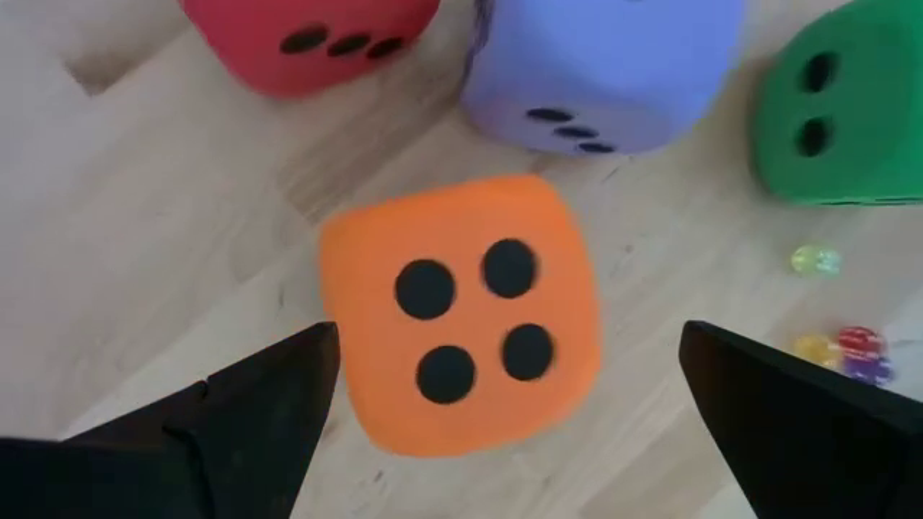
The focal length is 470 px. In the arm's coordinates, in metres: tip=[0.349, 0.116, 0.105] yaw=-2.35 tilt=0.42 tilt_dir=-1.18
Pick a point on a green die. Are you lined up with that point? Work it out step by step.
Green die: at (838, 121)
Where the gripper would land: (484, 328)
Error right in the picture ≈ 0.150 m
Error up in the picture ≈ 0.077 m
Picture right, in the arm's axes = (cos(yaw), sin(yaw)) = (cos(-2.35), sin(-2.35)) = (-0.703, -0.711)
Picture up, in the arm's axes = (-sin(yaw), cos(yaw)) = (0.711, -0.703)
Move = error right * picture right + error up * picture up = 0.150 * (-0.703, -0.711) + 0.077 * (0.711, -0.703) = (-0.051, -0.161) m
Goal = tip + move = (0.349, 0.116) + (-0.051, -0.161) = (0.298, -0.045) m
Length of the move = sqrt((-0.051)^2 + (-0.161)^2) = 0.169 m
Lined up (within 0.02 m)? 0.169 >= 0.02, so no
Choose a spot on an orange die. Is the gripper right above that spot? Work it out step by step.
Orange die: at (459, 294)
Where the gripper would land: (484, 328)
Error right in the picture ≈ -0.008 m
Error up in the picture ≈ 0.009 m
Picture right, in the arm's axes = (cos(yaw), sin(yaw)) = (cos(-2.35), sin(-2.35)) = (-0.703, -0.711)
Picture up, in the arm's axes = (-sin(yaw), cos(yaw)) = (0.711, -0.703)
Move = error right * picture right + error up * picture up = -0.008 * (-0.703, -0.711) + 0.009 * (0.711, -0.703) = (0.012, -0.001) m
Goal = tip + move = (0.349, 0.116) + (0.012, -0.001) = (0.361, 0.115) m
Length of the move = sqrt(0.012^2 + (-0.001)^2) = 0.012 m
Lined up (within 0.02 m)? 0.012 < 0.02, so yes
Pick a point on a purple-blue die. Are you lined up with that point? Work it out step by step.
Purple-blue die: at (597, 72)
Where the gripper would land: (484, 328)
Error right in the picture ≈ 0.034 m
Error up in the picture ≈ 0.077 m
Picture right, in the arm's axes = (cos(yaw), sin(yaw)) = (cos(-2.35), sin(-2.35)) = (-0.703, -0.711)
Picture up, in the arm's axes = (-sin(yaw), cos(yaw)) = (0.711, -0.703)
Move = error right * picture right + error up * picture up = 0.034 * (-0.703, -0.711) + 0.077 * (0.711, -0.703) = (0.031, -0.078) m
Goal = tip + move = (0.349, 0.116) + (0.031, -0.078) = (0.380, 0.038) m
Length of the move = sqrt(0.031^2 + (-0.078)^2) = 0.084 m
Lined up (within 0.02 m)? 0.084 >= 0.02, so no
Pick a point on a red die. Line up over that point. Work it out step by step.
Red die: at (860, 340)
Where the gripper would land: (484, 328)
Error right in the picture ≈ 0.216 m
Error up in the picture ≈ -0.019 m
Picture right, in the arm's axes = (cos(yaw), sin(yaw)) = (cos(-2.35), sin(-2.35)) = (-0.703, -0.711)
Picture up, in the arm's axes = (-sin(yaw), cos(yaw)) = (0.711, -0.703)
Move = error right * picture right + error up * picture up = 0.216 * (-0.703, -0.711) + (-0.019) * (0.711, -0.703) = (-0.165, -0.140) m
Goal = tip + move = (0.349, 0.116) + (-0.165, -0.140) = (0.184, -0.024) m
Length of the move = sqrt((-0.165)^2 + (-0.140)^2) = 0.216 m
Lined up already (within 0.02 m)? 0.216 >= 0.02, so no
